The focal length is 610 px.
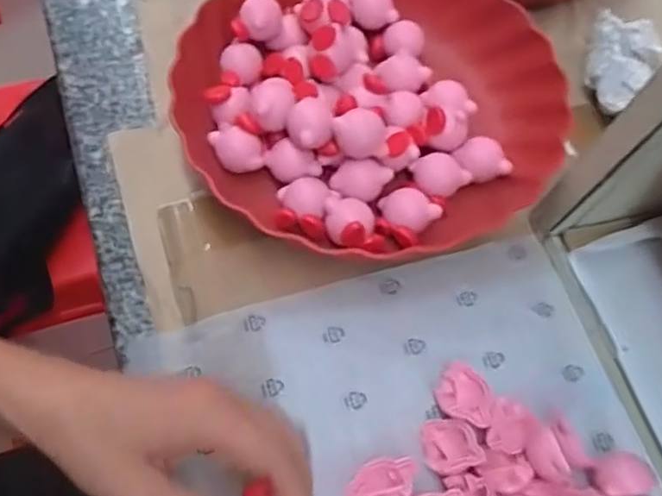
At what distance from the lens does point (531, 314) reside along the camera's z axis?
1.220 feet

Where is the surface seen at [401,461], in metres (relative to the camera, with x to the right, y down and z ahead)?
(0.035, 0.109, 0.317)

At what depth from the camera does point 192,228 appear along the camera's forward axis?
377 mm

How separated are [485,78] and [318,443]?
0.919 feet

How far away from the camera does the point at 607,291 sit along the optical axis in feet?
1.19

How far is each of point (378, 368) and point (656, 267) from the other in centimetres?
17.3

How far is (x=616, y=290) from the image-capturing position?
36.3 cm

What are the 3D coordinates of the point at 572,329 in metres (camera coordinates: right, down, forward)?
(0.141, 0.048, 0.371)

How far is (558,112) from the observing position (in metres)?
0.40

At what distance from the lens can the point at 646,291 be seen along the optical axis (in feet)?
1.20

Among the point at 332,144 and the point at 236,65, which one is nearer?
the point at 332,144

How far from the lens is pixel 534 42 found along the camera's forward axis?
1.379 ft

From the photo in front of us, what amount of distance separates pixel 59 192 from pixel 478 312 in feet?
1.40

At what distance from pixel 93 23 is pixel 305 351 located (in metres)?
0.30

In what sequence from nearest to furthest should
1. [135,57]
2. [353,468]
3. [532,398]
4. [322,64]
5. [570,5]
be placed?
1. [353,468]
2. [532,398]
3. [322,64]
4. [135,57]
5. [570,5]

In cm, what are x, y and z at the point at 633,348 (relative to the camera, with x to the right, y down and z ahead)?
(16.8, 5.6, 35.6)

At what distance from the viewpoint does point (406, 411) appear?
1.107 feet

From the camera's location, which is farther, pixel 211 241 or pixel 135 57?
pixel 135 57

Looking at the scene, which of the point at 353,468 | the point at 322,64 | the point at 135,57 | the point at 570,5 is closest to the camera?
the point at 353,468

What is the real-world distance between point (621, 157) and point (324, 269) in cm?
16.7

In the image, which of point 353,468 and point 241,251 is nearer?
point 353,468

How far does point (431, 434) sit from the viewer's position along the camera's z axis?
1.087ft

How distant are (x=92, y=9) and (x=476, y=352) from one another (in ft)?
1.22
